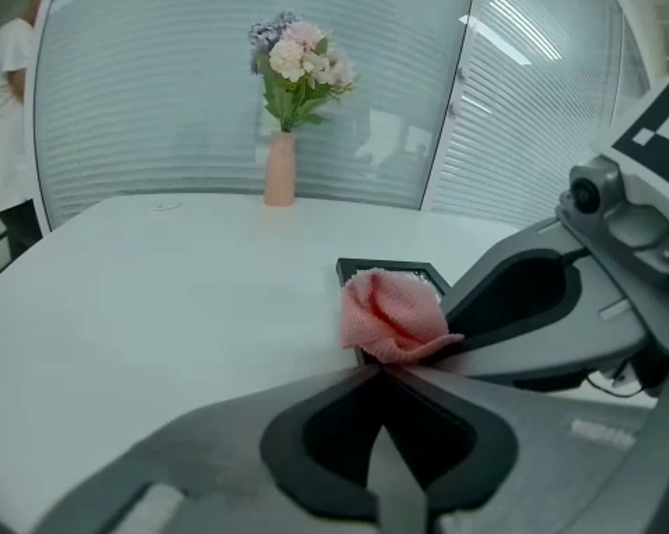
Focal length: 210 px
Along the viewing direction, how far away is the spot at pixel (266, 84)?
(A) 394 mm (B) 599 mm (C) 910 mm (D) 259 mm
D

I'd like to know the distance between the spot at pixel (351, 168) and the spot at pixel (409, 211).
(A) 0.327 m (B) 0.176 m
B

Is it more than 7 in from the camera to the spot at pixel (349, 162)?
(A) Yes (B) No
A

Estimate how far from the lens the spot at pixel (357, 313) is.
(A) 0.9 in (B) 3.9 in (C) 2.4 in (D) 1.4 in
B

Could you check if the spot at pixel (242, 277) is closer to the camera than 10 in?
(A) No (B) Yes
B

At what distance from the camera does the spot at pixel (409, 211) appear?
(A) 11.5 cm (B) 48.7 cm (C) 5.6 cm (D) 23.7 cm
B

